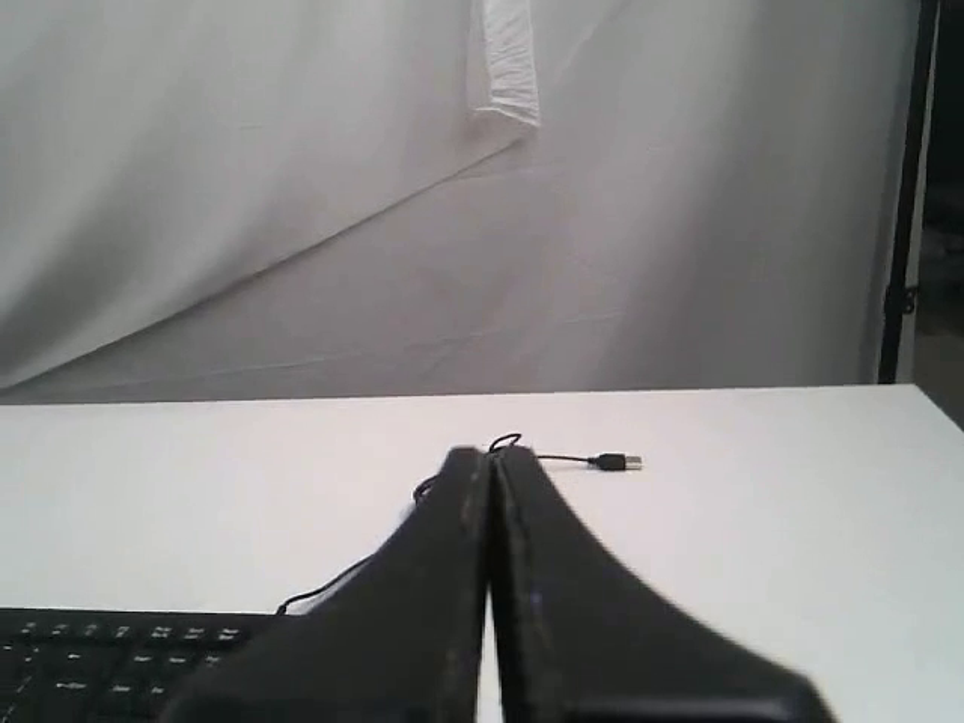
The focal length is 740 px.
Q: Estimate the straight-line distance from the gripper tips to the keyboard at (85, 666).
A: roughly 0.37 m
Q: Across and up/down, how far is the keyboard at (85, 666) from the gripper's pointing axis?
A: 0.20 m left, then 0.22 m down
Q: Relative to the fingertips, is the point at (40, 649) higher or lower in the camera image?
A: lower
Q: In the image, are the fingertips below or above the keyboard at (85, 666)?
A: above
